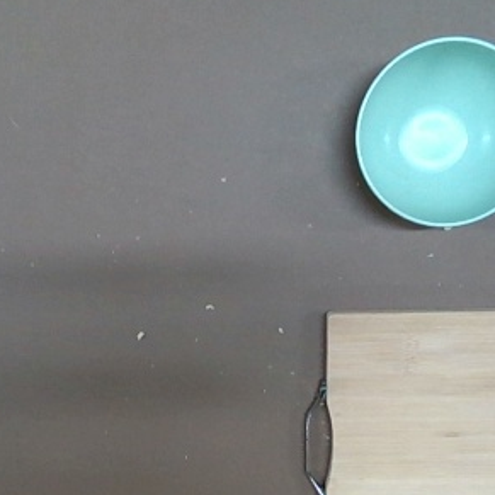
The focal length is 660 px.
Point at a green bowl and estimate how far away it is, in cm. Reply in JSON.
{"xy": [451, 116], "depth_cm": 50.9}
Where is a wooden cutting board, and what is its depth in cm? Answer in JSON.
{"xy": [473, 453], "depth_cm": 56.3}
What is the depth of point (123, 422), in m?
0.598
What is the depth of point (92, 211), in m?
0.561
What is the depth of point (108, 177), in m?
0.554
